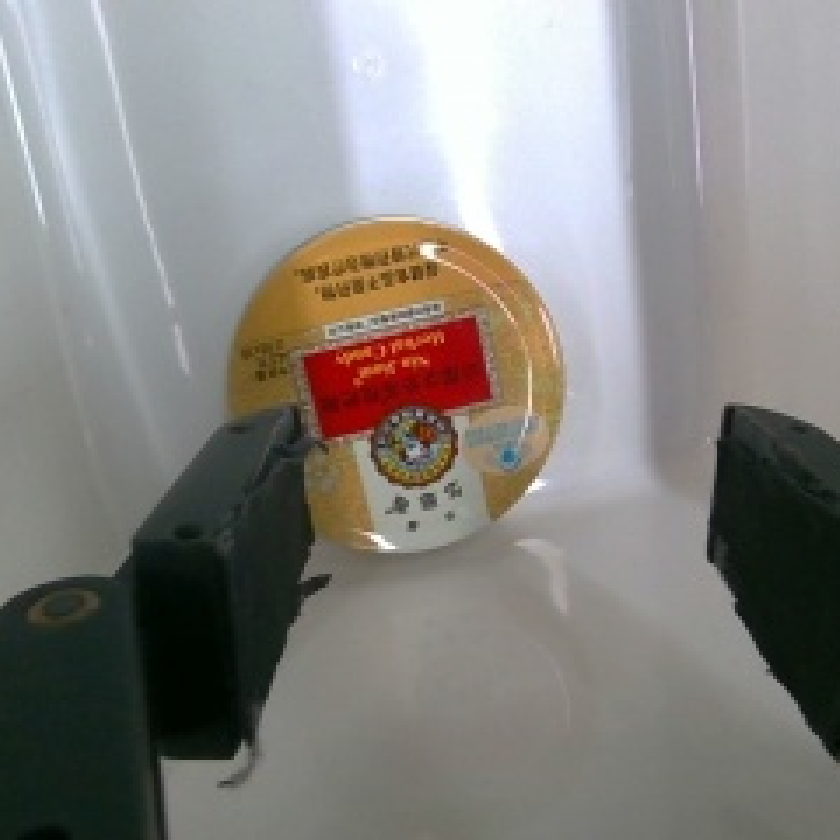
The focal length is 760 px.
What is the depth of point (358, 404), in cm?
15.5
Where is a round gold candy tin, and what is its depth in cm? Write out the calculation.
Pixel: (397, 327)
Edges: (307, 242), (499, 514)
Size in the image = √((499 − 307)² + (514 − 242)²) = 333 px
Real size ≈ 6.9 cm
Depth = focal length × real size / size in the image = 760 × 6.9 / 333 = 15.7 cm
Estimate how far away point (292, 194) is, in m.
0.167
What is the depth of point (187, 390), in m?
0.173
